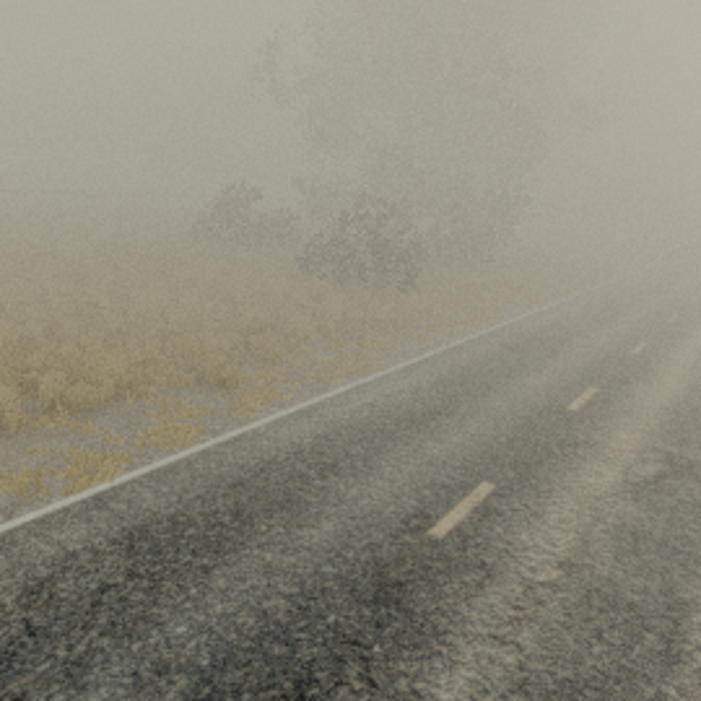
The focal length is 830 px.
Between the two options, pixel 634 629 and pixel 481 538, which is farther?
pixel 481 538

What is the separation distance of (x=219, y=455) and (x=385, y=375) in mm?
6686

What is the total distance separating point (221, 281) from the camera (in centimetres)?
2677

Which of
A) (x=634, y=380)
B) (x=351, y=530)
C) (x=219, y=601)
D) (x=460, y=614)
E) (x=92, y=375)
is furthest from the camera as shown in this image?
(x=634, y=380)

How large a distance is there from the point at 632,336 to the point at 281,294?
394 inches

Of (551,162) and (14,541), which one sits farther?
(551,162)

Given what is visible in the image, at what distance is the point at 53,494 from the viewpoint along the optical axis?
984cm

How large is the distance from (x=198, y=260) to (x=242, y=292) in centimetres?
763

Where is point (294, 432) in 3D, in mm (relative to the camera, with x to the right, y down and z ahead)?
(-946, 1263, 13133)

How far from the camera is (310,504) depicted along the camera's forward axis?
10315 mm

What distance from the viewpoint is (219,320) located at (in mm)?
21201

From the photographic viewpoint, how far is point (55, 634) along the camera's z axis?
6738 millimetres

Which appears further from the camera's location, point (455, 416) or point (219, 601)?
point (455, 416)

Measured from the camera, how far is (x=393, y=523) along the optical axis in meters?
10.2

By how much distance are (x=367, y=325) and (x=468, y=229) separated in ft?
61.2

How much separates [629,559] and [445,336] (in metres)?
13.3

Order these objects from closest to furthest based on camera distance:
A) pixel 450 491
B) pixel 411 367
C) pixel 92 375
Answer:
pixel 450 491 < pixel 92 375 < pixel 411 367

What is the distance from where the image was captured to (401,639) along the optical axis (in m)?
7.75

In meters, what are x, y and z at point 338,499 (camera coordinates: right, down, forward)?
(-0.22, 1.84, 10.62)

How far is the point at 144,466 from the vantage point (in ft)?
35.9

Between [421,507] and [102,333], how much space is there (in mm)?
8676
